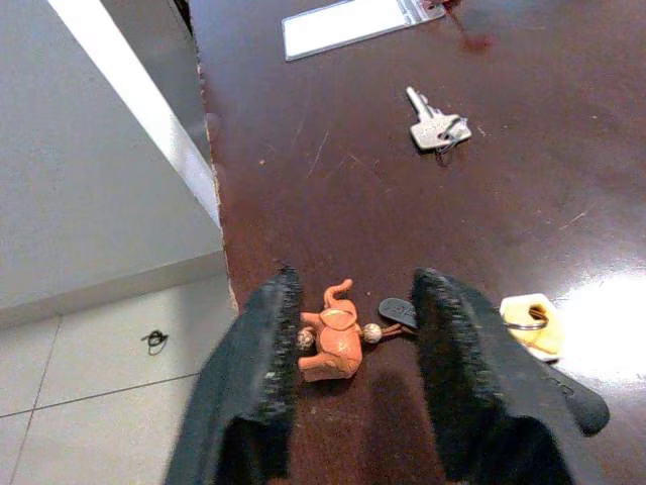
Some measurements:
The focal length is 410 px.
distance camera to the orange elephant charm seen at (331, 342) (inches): 5.5
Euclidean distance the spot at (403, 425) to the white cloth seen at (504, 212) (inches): Not in the image.
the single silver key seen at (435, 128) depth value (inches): 7.7
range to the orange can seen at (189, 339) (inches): No orange can visible.
